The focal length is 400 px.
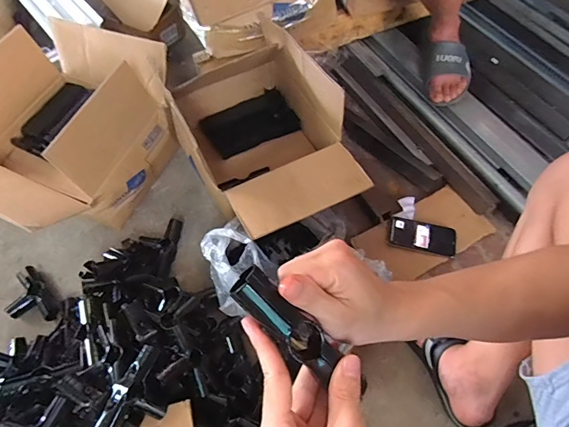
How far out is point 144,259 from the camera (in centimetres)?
85.7

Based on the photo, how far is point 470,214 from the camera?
2.921ft

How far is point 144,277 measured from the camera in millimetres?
830

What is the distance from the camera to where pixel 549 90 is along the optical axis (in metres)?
0.989

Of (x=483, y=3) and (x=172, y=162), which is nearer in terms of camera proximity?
(x=172, y=162)

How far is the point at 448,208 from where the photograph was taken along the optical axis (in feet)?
2.948

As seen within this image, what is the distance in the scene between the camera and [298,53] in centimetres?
80.3

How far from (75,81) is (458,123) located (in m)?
0.960

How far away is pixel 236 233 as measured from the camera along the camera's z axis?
0.743m

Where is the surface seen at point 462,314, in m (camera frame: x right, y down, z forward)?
(0.160, 0.091, 0.356)

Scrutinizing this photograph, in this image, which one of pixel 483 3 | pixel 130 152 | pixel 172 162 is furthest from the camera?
pixel 483 3

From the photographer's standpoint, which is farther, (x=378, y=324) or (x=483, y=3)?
(x=483, y=3)

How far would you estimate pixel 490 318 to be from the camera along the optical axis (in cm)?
36.3

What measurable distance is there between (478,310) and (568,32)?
3.563ft

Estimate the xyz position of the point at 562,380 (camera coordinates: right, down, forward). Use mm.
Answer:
(346, 208, 493)

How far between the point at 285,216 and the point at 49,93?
0.709 metres

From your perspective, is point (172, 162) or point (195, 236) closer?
point (195, 236)

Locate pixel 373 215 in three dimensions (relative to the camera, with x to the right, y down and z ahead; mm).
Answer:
(197, 5, 874)

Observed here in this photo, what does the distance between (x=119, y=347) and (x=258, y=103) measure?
2.229ft

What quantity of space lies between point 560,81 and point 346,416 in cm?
108.2

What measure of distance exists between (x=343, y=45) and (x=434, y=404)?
2.867ft

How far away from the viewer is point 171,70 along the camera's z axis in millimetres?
1217

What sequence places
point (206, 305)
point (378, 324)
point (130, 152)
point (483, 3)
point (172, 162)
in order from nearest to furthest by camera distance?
point (378, 324) < point (206, 305) < point (130, 152) < point (172, 162) < point (483, 3)
